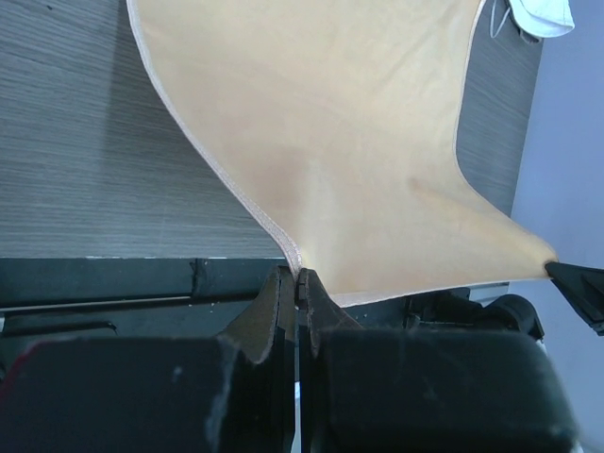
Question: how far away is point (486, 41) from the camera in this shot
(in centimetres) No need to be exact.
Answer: 59

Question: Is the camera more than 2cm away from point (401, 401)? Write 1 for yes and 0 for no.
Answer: 1

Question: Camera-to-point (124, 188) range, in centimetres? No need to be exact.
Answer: 28

